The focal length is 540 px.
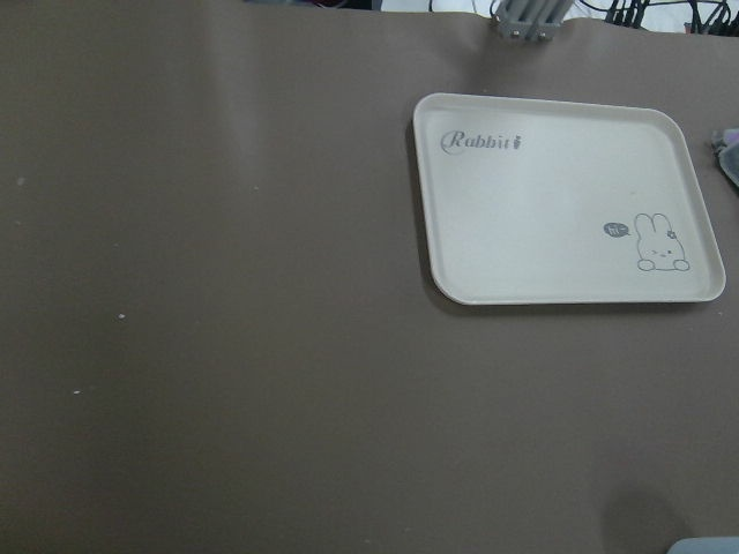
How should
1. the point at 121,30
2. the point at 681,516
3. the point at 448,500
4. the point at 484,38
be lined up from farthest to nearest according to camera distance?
the point at 484,38, the point at 121,30, the point at 681,516, the point at 448,500

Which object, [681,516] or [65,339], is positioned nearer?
[65,339]

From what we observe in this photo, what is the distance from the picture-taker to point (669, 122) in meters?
0.596

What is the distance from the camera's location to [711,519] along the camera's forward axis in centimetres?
46.1

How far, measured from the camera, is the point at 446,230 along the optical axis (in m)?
0.502

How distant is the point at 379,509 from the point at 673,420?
28.2 centimetres

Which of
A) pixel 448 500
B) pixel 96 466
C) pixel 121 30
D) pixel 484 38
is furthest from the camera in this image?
pixel 484 38

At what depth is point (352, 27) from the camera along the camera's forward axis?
56.4cm

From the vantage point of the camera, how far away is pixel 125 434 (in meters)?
0.397

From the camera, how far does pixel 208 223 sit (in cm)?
46.2

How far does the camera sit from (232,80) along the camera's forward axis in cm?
51.5

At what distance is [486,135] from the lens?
54.8 cm

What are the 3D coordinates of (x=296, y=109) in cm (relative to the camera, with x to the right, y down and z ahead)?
(-7.1, -16.5, 51.8)

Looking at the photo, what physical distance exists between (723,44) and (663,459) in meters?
0.528

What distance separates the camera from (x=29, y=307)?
0.413m

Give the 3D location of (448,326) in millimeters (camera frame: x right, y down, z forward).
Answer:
(69, 41, 474)

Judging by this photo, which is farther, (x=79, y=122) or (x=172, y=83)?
(x=172, y=83)

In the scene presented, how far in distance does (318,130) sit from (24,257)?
272 millimetres

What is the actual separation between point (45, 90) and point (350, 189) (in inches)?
11.16

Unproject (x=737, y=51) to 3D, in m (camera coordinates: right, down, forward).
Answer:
(0.461, -0.288, 0.669)

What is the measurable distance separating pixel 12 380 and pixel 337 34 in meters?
0.434

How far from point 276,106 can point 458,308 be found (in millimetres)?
258

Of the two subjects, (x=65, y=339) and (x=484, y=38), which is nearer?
(x=65, y=339)
